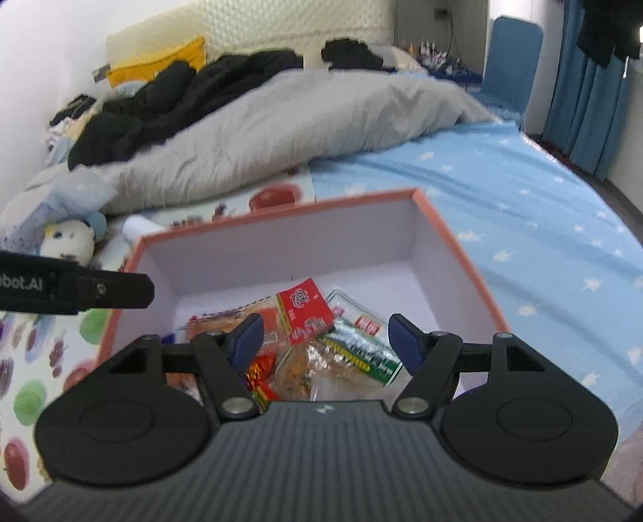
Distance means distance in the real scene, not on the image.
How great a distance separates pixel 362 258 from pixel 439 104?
471 mm

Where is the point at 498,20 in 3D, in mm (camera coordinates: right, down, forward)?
(924, -1230, 1035)

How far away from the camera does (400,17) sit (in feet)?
4.64

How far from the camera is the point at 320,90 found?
0.65 m

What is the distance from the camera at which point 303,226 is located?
333mm

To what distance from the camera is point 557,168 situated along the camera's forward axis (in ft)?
1.83

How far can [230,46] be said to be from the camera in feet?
4.54

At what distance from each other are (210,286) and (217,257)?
56 millimetres

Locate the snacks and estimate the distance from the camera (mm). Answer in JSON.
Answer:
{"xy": [305, 313], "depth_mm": 282}

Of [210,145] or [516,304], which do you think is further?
[210,145]

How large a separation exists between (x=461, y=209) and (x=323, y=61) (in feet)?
3.81

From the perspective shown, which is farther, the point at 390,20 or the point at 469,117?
the point at 390,20

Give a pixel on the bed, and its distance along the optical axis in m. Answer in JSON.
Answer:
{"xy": [522, 209], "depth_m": 0.445}

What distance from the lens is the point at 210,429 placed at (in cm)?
4.8

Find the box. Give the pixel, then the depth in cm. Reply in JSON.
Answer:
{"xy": [281, 245], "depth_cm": 34.6}

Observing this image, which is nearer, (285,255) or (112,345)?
(112,345)

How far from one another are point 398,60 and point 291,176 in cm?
111.3

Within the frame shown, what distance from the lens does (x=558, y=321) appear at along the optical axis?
0.950 feet

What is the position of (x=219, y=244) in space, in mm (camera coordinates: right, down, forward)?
(-123, -6, 330)

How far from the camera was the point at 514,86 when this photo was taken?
1.16 m
